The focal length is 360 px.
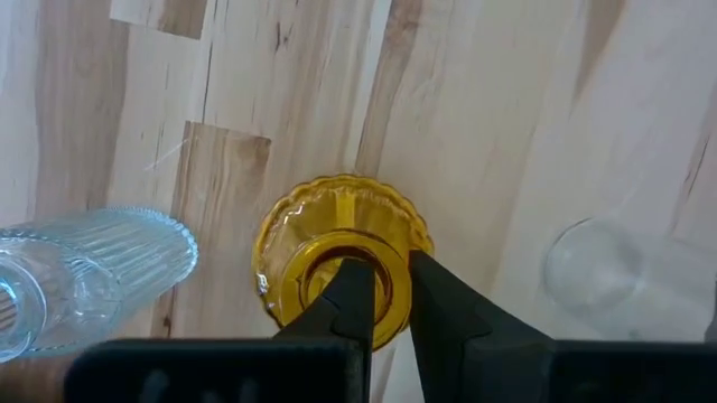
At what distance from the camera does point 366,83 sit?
18.2 cm

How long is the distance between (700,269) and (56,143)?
350 millimetres

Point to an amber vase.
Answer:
(342,263)

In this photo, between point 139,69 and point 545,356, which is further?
point 139,69

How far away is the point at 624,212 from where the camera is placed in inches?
7.71

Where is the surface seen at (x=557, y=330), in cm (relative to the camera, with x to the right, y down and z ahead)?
(11.1, 7.1, 20.2)

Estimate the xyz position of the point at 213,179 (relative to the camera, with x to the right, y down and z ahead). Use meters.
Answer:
(-0.075, -0.013, 0.185)

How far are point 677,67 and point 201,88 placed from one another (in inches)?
9.63

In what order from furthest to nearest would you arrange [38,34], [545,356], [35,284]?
[38,34] → [35,284] → [545,356]

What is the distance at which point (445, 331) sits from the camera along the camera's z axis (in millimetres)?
71

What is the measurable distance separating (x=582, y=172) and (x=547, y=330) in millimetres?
89

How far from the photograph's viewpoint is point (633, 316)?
0.202m

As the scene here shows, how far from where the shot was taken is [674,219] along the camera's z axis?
0.648 feet

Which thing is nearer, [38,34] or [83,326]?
[83,326]

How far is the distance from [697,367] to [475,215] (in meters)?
0.159

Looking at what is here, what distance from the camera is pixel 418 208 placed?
19.1 centimetres

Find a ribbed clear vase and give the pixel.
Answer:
(95, 274)

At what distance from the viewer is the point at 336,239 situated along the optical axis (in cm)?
10.7

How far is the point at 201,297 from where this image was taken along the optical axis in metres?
0.192
